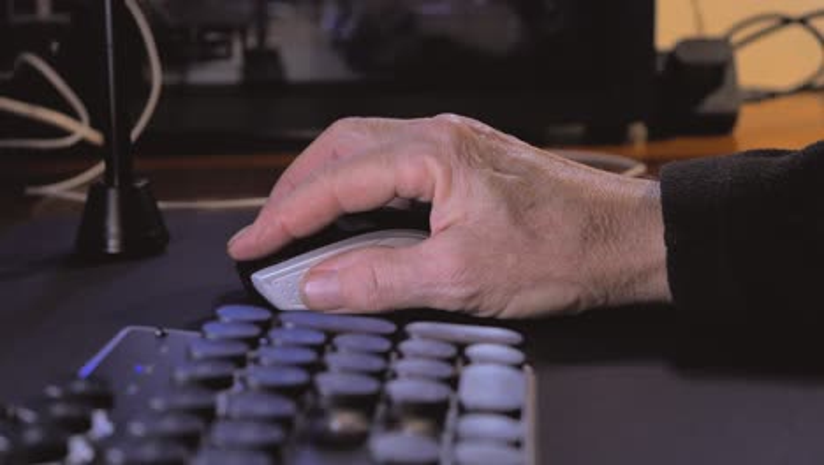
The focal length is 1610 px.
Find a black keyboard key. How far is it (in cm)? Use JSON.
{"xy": [337, 323], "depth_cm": 50.2}
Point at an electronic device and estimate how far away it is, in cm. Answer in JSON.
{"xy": [328, 245], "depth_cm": 55.2}
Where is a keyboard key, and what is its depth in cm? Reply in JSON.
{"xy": [462, 333], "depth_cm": 49.9}
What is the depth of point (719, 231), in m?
0.529
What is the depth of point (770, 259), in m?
0.524
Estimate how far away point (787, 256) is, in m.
0.525
